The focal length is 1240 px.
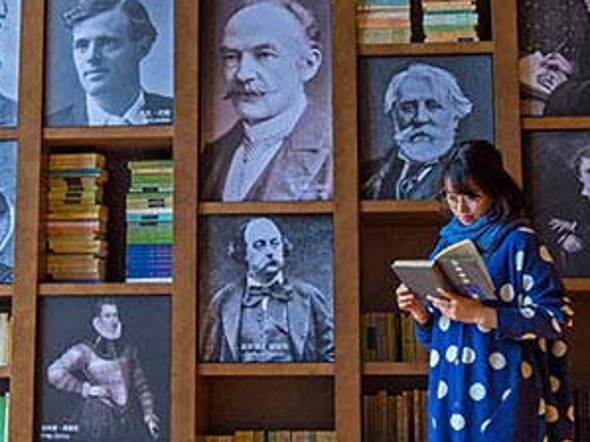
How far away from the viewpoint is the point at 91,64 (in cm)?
422

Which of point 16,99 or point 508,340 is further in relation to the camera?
point 16,99

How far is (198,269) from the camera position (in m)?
4.11

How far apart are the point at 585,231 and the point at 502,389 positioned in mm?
1205

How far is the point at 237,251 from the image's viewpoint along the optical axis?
411cm

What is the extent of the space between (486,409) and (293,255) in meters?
1.23

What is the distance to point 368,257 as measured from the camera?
14.4ft

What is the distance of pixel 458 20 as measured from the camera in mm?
4186

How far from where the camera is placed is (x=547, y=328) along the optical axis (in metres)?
2.99

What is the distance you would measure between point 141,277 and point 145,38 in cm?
82

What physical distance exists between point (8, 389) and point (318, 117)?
141 centimetres

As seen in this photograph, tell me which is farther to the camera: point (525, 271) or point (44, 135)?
point (44, 135)

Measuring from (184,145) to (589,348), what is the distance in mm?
1551

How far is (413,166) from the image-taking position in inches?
162

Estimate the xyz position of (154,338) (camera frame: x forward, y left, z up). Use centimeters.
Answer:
(408, 46, -39)

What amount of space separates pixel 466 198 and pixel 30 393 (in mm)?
1734

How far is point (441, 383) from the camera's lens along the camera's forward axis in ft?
10.2

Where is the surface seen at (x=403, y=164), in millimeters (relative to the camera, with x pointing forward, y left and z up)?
(4117, -359, 187)

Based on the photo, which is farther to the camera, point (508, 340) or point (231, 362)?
point (231, 362)

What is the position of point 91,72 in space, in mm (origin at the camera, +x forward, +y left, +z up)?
(4221, 697, 511)

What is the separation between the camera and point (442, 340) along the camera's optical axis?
10.2 feet
